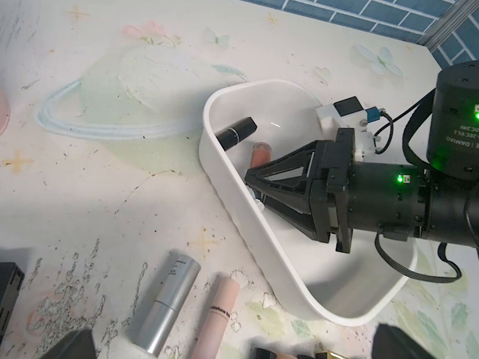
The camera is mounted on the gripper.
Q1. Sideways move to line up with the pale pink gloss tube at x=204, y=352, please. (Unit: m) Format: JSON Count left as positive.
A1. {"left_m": 0.02}

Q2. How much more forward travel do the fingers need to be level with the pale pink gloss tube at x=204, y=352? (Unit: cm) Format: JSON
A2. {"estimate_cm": 9}

